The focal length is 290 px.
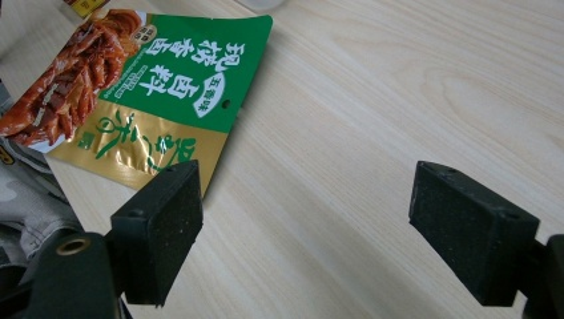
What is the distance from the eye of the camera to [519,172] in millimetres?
166

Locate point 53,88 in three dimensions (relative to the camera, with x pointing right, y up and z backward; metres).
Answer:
(-0.210, 0.067, -0.265)

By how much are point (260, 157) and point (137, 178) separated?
95mm

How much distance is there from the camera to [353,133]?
7.75 inches

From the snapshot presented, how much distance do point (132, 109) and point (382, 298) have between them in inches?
8.87

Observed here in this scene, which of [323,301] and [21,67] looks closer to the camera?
[323,301]

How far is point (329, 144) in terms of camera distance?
19.7cm

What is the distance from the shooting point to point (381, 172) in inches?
7.20

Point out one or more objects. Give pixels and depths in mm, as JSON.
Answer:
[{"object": "green snack packet", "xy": [165, 87], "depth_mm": 237}]

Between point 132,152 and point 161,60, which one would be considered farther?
point 161,60

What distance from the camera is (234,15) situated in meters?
0.266

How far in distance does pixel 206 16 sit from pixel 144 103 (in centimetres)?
10.7

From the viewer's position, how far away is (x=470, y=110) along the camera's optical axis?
186 millimetres

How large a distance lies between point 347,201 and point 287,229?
0.135ft

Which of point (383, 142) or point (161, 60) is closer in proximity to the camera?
point (383, 142)

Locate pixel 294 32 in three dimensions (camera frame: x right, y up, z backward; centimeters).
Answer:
(1.2, 10.8, -24.3)

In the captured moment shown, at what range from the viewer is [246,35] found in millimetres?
234

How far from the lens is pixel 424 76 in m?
0.202
